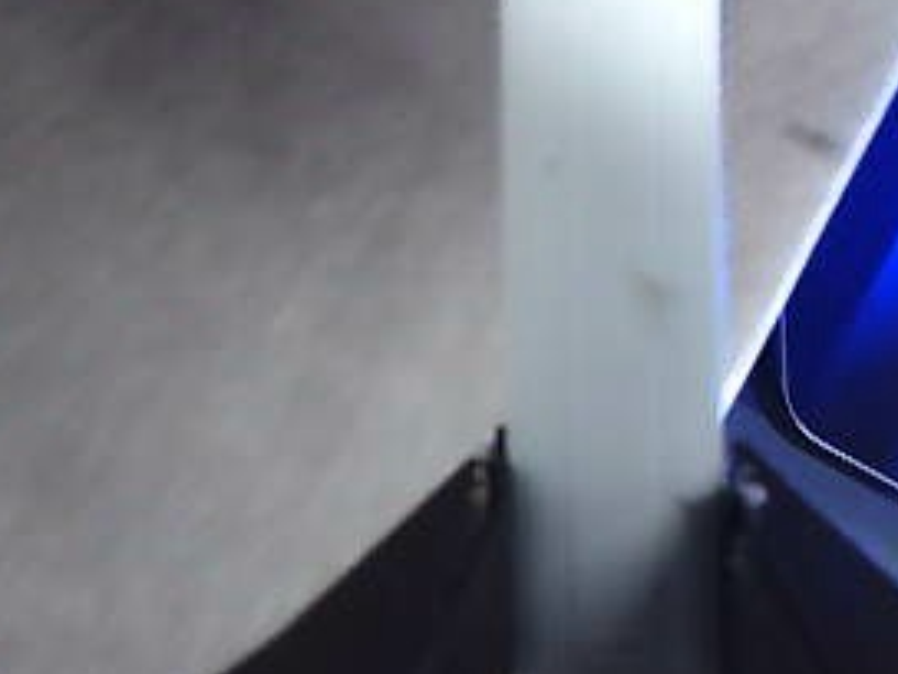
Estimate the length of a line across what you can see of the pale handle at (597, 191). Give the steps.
True span ≈ 1.7 cm
Edges: (505, 191), (723, 191)
Apparent span = 723 - 505 = 218 px
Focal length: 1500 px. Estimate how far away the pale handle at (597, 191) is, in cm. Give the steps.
Distance from the camera = focal length × true span / apparent span = 1500 × 1.7 / 218 = 11.7 cm
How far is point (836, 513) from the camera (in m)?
0.947
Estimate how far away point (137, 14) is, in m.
0.254
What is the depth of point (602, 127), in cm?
11.4
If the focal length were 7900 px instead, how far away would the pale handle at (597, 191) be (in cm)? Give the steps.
Distance from the camera = focal length × true span / apparent span = 7900 × 1.7 / 218 = 61.6 cm
